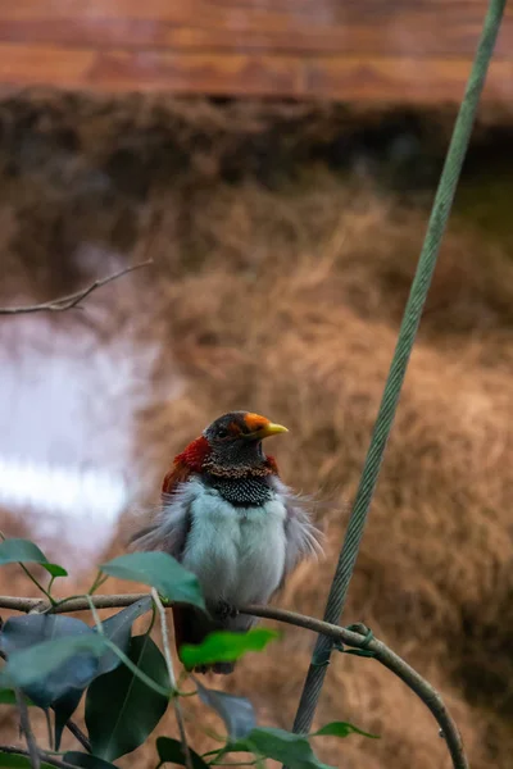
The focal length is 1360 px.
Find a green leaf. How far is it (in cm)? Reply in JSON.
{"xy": [126, 702], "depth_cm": 69.4}
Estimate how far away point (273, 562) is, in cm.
87.9
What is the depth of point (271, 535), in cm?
87.3
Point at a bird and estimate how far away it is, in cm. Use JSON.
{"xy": [228, 526], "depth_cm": 86.6}
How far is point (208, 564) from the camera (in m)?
0.861
